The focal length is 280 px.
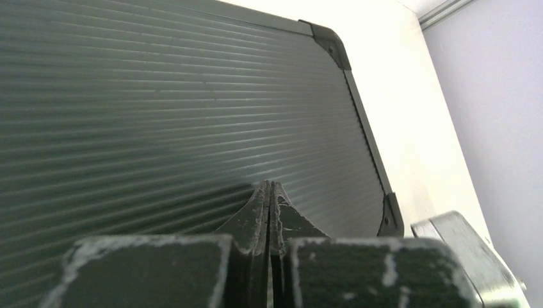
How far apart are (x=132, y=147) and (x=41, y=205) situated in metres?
0.038

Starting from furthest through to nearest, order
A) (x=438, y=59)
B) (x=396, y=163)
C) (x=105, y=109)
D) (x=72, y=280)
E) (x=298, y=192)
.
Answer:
1. (x=438, y=59)
2. (x=396, y=163)
3. (x=298, y=192)
4. (x=105, y=109)
5. (x=72, y=280)

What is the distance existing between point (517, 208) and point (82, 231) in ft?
2.768

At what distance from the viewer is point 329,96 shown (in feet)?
0.733

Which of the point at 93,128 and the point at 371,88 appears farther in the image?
the point at 371,88

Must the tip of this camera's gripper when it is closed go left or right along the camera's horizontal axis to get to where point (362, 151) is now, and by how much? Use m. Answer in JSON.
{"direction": "right", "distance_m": 0.077}

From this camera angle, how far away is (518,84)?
634mm

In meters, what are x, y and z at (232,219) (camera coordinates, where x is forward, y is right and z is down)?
(0.092, -0.013, 0.022)

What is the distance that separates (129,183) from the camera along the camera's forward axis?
0.117 m

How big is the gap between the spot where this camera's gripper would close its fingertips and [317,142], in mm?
66

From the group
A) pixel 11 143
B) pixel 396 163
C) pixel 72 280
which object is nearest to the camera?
pixel 72 280

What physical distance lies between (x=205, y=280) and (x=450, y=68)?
89.5cm

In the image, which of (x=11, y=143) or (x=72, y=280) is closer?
(x=72, y=280)

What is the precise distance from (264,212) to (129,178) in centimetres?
6.2

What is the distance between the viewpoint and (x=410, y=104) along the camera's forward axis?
1.804 feet

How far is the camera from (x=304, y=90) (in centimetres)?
20.7

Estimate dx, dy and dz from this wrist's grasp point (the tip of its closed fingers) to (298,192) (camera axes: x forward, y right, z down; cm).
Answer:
(2.2, 1.7, 0.6)

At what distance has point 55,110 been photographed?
0.109 meters

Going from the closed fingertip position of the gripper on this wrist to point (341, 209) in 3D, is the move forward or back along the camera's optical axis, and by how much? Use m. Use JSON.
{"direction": "forward", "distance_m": 0.044}

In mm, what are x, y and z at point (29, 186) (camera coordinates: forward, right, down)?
(98, -88, 11)

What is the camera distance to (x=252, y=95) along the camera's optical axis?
0.174m

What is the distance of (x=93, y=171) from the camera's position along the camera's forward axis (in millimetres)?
111

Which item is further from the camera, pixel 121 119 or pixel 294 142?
pixel 294 142

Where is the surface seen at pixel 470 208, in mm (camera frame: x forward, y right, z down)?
(599, 436, 118)

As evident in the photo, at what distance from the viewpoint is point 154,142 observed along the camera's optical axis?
128 mm

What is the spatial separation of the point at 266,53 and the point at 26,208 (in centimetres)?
15.5
